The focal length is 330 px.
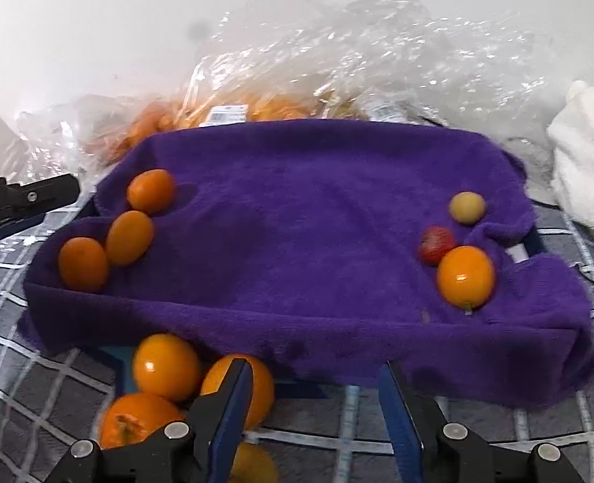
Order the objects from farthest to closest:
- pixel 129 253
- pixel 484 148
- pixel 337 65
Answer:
pixel 337 65 → pixel 484 148 → pixel 129 253

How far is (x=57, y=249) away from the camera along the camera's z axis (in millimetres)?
196

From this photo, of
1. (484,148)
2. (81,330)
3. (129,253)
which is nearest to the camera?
(81,330)

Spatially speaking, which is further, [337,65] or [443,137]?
[337,65]

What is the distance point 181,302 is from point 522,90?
1.303ft

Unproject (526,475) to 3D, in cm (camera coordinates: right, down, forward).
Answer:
(5.4, 5.3, 4.8)

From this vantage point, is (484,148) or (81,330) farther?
(484,148)

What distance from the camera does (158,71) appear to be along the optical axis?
419 mm

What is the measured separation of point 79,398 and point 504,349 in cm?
22.0

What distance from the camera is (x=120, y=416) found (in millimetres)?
104

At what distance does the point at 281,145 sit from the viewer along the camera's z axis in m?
0.289

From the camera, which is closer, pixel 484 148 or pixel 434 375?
pixel 434 375

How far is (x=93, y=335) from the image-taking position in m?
0.165

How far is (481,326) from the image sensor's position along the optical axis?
0.115 metres

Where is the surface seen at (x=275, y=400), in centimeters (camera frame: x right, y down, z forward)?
(-1.1, 7.3, 14.0)

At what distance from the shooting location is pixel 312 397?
0.139 meters

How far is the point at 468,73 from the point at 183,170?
319 millimetres

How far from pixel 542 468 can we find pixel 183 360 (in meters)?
0.142

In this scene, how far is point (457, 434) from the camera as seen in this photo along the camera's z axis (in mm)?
65

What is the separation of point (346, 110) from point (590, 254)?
25.7cm

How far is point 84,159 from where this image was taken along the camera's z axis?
317 millimetres

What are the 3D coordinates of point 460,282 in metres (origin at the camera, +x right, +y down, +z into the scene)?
(0.082, 0.019, 0.150)

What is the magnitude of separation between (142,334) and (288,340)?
0.258 ft
